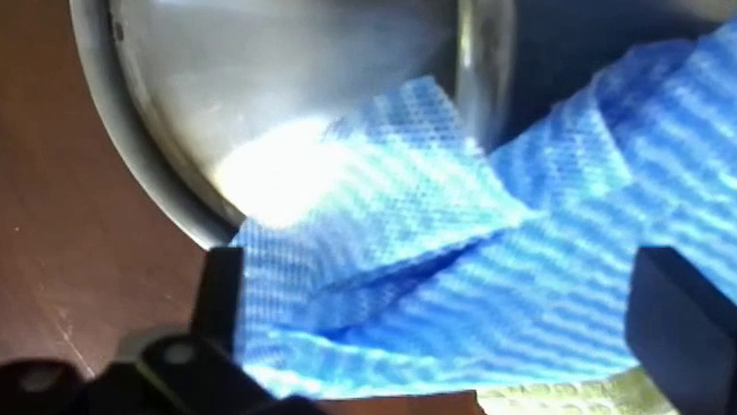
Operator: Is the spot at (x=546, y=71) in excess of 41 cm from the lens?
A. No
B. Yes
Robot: A
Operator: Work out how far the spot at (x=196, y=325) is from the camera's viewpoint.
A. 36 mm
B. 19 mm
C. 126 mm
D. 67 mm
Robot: C
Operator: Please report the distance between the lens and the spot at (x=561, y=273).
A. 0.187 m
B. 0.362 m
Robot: A
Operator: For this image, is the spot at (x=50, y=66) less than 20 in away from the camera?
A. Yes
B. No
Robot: A
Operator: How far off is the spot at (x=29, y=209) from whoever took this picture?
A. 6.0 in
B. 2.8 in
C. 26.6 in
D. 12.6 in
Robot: D
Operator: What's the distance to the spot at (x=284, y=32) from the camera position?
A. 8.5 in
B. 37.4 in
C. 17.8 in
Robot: A
